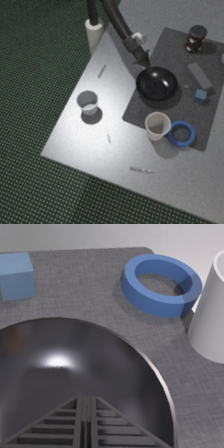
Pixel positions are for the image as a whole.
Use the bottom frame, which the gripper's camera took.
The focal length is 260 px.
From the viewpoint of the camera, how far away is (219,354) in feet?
0.958

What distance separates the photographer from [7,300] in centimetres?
30.7

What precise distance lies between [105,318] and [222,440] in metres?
0.168

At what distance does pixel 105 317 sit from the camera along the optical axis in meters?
0.319

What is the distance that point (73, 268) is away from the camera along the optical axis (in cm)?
36.8

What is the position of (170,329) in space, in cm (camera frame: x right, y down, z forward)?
(6.9, -0.8, 32.4)

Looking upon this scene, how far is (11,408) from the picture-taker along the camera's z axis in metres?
0.223

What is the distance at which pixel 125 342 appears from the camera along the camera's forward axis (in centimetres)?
24.5

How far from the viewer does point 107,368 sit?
253 millimetres

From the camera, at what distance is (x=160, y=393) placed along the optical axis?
0.222m

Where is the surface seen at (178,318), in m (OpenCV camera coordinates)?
(0.083, -0.022, 0.339)

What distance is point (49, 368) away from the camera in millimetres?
251

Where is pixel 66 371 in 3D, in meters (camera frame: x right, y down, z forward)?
(-0.044, 0.034, 0.254)
